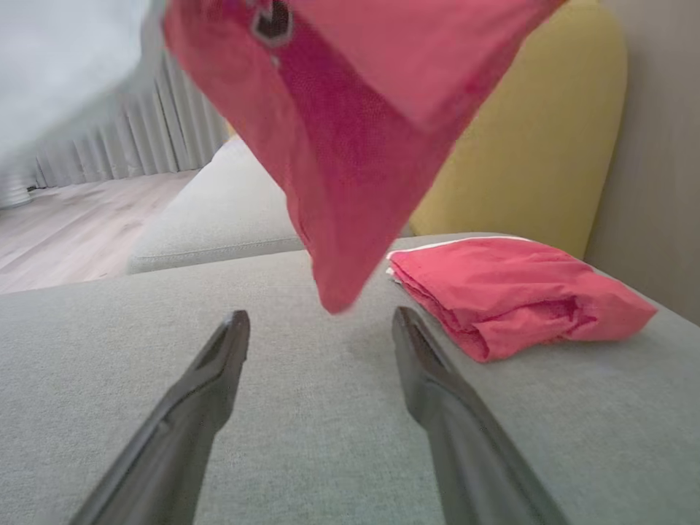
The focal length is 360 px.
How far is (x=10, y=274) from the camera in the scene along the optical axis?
139.4cm

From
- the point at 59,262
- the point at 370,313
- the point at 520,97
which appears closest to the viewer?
the point at 370,313

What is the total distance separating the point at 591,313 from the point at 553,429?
3.70 inches

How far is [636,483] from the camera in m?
0.184

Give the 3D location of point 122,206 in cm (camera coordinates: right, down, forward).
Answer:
(-152.8, -37.9, 229.9)

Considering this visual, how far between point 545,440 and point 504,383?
44 millimetres

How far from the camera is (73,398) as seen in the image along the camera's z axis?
0.226m

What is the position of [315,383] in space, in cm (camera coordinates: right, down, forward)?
(-2.4, 8.3, 24.1)

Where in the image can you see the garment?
[344,146]

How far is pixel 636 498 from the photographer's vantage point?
0.177 metres

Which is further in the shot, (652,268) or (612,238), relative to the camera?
(612,238)

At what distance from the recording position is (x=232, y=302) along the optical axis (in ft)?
1.108

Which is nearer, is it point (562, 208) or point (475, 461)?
point (475, 461)

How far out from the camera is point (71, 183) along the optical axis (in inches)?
127.95

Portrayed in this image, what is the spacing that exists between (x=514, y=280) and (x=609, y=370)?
9.0 cm

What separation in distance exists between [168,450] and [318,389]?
185 millimetres

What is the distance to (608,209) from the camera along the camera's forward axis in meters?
0.673

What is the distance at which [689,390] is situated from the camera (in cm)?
24.2
